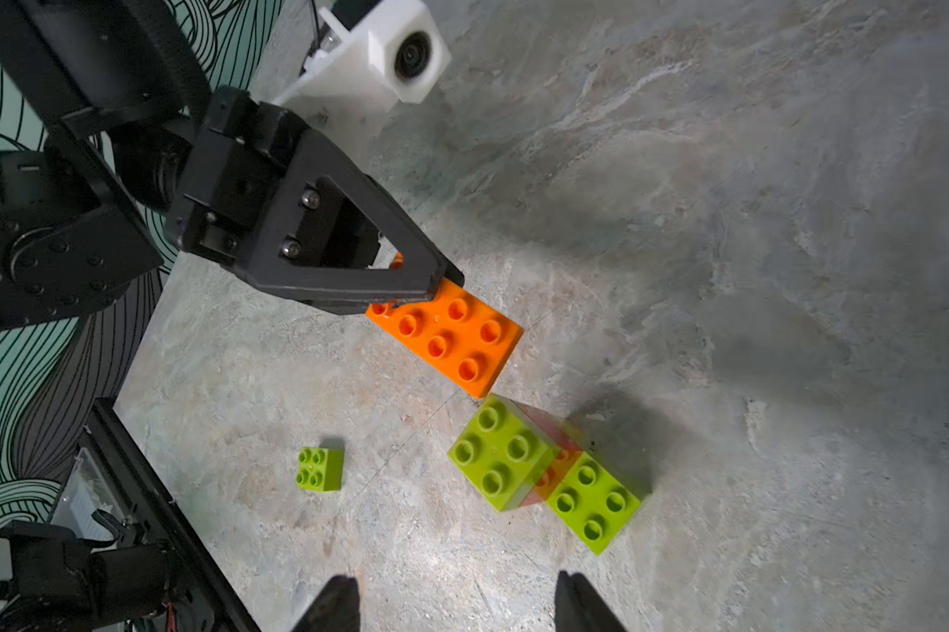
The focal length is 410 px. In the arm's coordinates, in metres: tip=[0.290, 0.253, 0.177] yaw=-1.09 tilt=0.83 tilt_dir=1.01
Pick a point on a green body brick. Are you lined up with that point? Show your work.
Green body brick: at (594, 504)
Where the gripper would land if lowered straight down: (572, 527)
Offset right in the picture ~ 0.011 m
Offset up in the picture ~ 0.010 m
Picture right, in the arm's axes = (cos(yaw), sin(yaw)) = (cos(-1.09), sin(-1.09)) = (0.462, -0.887)
Picture up, in the arm's axes = (-sin(yaw), cos(yaw)) = (0.887, 0.462)
Move = offset right * picture right + offset up * picture up = 0.011 * (0.462, -0.887) + 0.010 * (0.887, 0.462) = (0.014, -0.005) m
Goal = tip + move = (0.290, 0.253) + (0.014, -0.005) = (0.304, 0.248) m
Length of the move = sqrt(0.014**2 + (-0.005)**2) = 0.015 m
Lined up (within 0.02 m)? 0.015 < 0.02, so yes
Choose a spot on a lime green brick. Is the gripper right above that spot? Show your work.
Lime green brick: at (504, 452)
Where the gripper would land if lowered straight down: (572, 527)
Offset right in the picture ~ -0.013 m
Offset up in the picture ~ 0.032 m
Picture right, in the arm's axes = (cos(yaw), sin(yaw)) = (cos(-1.09), sin(-1.09)) = (0.462, -0.887)
Picture up, in the arm's axes = (-sin(yaw), cos(yaw)) = (0.887, 0.462)
Move = offset right * picture right + offset up * picture up = -0.013 * (0.462, -0.887) + 0.032 * (0.887, 0.462) = (0.022, 0.026) m
Goal = tip + move = (0.290, 0.253) + (0.022, 0.026) = (0.312, 0.279) m
Length of the move = sqrt(0.022**2 + 0.026**2) = 0.034 m
Lined up (within 0.02 m)? 0.034 >= 0.02, so no
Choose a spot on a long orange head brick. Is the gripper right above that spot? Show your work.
Long orange head brick: at (455, 332)
Where the gripper would land if lowered straight down: (572, 527)
Offset right in the picture ~ -0.022 m
Offset up in the picture ~ 0.074 m
Picture right, in the arm's axes = (cos(yaw), sin(yaw)) = (cos(-1.09), sin(-1.09)) = (0.462, -0.887)
Picture up, in the arm's axes = (-sin(yaw), cos(yaw)) = (0.887, 0.462)
Move = offset right * picture right + offset up * picture up = -0.022 * (0.462, -0.887) + 0.074 * (0.887, 0.462) = (0.055, 0.054) m
Goal = tip + move = (0.290, 0.253) + (0.055, 0.054) = (0.345, 0.307) m
Length of the move = sqrt(0.055**2 + 0.054**2) = 0.077 m
Lined up (within 0.02 m)? 0.077 >= 0.02, so no
